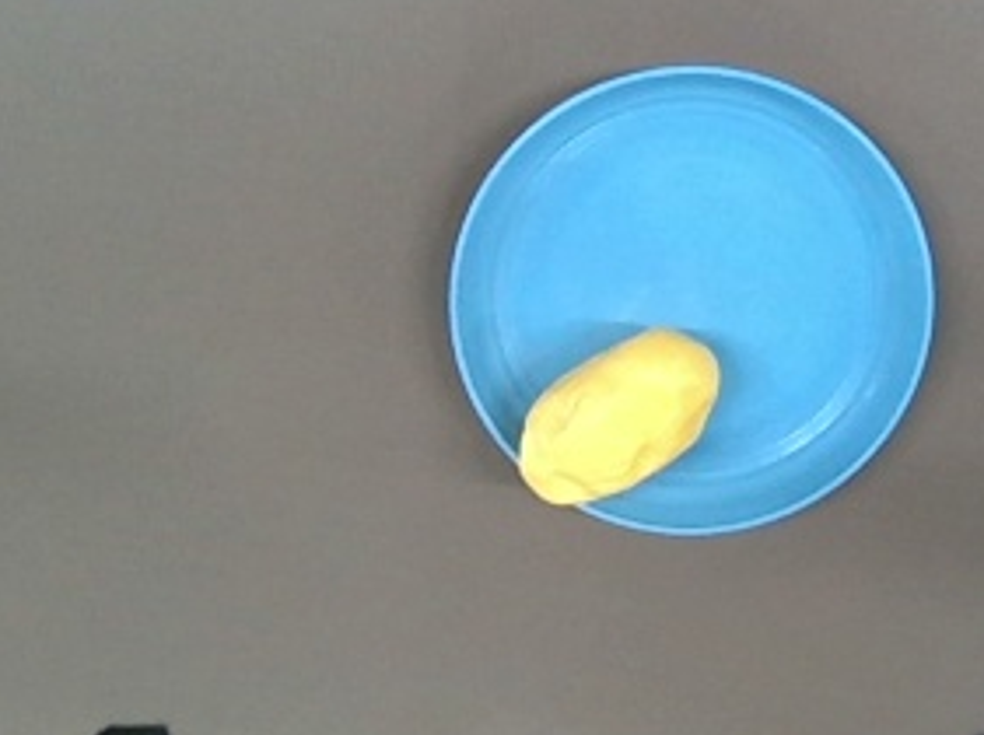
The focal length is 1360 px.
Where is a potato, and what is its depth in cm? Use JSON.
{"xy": [621, 418], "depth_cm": 52.9}
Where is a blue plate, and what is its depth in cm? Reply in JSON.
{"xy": [716, 208], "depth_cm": 56.5}
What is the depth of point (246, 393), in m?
0.583
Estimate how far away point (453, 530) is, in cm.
59.9
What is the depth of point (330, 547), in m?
0.600
